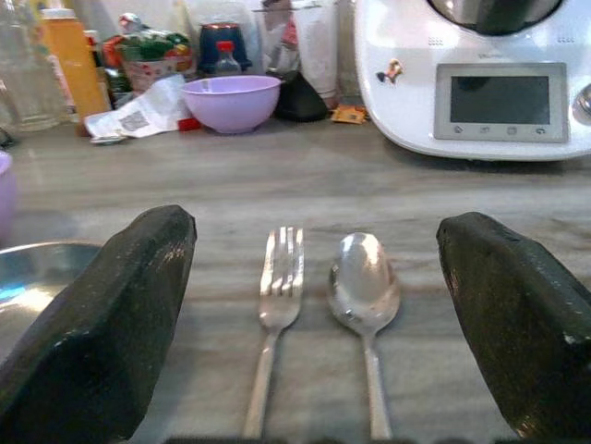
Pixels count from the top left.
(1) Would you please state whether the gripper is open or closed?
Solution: The gripper is open.
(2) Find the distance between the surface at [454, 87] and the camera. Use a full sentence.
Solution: The surface at [454, 87] has a depth from the camera of 0.385 m.
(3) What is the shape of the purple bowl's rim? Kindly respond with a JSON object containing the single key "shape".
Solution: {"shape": "round"}
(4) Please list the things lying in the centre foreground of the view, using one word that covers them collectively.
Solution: Cutlery
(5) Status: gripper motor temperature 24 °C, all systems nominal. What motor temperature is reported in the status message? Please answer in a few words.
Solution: 24 °C
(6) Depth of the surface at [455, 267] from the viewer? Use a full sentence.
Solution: The distance between the camera and the surface at [455, 267] comes out to 0.094 m.
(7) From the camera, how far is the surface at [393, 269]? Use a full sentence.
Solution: Along the camera's viewing axis, the surface at [393, 269] is 0.248 m out.
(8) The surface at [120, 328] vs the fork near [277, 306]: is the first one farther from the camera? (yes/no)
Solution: No.
